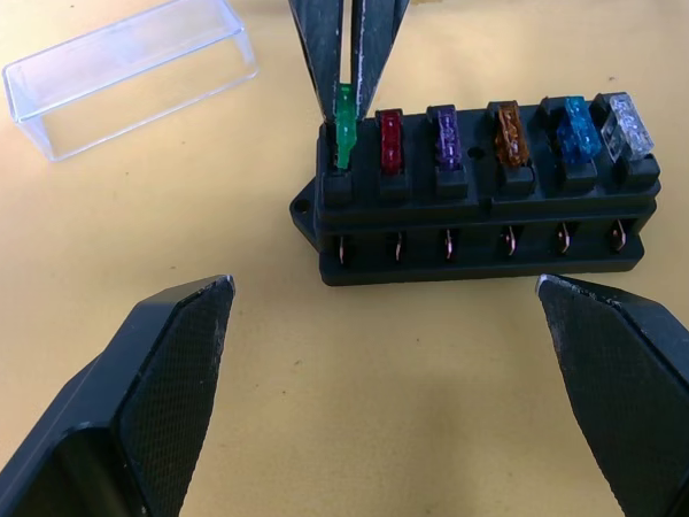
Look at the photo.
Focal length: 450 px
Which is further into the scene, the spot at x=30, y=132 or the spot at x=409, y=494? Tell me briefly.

The spot at x=30, y=132 is more distant.

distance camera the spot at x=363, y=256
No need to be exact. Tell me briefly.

The spot at x=363, y=256 sits about 14 centimetres away.

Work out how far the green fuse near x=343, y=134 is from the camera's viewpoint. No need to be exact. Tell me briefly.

Looks like 12 centimetres.

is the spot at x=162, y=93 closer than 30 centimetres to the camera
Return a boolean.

true

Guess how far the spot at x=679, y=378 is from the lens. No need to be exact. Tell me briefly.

Approximately 6 centimetres.

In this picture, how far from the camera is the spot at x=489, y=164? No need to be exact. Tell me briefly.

The depth is 13 centimetres.

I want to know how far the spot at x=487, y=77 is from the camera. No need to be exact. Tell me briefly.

18 centimetres from the camera.

